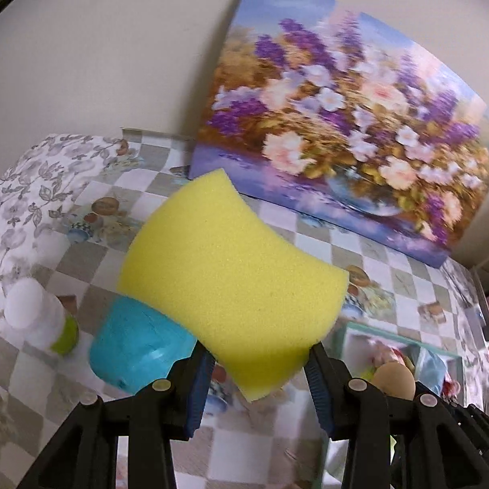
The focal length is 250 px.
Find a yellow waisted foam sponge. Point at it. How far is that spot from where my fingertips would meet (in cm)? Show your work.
Where the fingertips would meet: at (255, 339), depth ≈ 13.1 cm
Yellow waisted foam sponge: at (204, 261), depth ≈ 9.9 cm
Ahead = object depth − fingertip depth = 9.9 − 13.1 = -3.2 cm
Right of the fingertips ≈ -2.1 cm
Down from the fingertips ≈ -4.0 cm
Straight-line distance = √(ahead² + right² + down²) = √((-3.2)² + (-2.1)² + (-4.0)²) = 5.5 cm
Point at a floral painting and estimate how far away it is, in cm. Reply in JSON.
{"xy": [330, 117], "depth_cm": 31.9}
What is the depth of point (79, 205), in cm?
32.3
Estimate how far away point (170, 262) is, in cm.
9.7
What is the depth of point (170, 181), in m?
0.398
